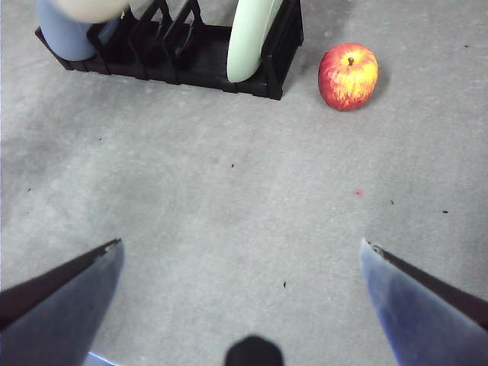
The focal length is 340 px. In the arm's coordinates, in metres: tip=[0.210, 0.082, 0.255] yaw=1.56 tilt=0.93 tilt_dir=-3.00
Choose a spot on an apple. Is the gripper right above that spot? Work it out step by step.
Apple: pixel (348, 70)
Spot straight below the gripper: (294, 334)
Gap right in the image ≈ 0.081 m
Gap up in the image ≈ 0.269 m
Image right, in the arm's axes = (cos(yaw), sin(yaw)) = (cos(1.56), sin(1.56)) = (0.011, 1.000)
Image up, in the arm's axes = (-sin(yaw), cos(yaw)) = (-1.000, 0.011)
Move = gap right × image right + gap up × image up = 0.081 × (0.011, 1.000) + 0.269 × (-1.000, 0.011) = (-0.268, 0.084) m
Target = tip + move = (0.210, 0.082) + (-0.268, 0.084) = (-0.058, 0.166) m
Distance to move = √((-0.268)² + 0.084²) = 0.281 m
Lined up (within 0.02 m)? 0.281 ≥ 0.02, so no
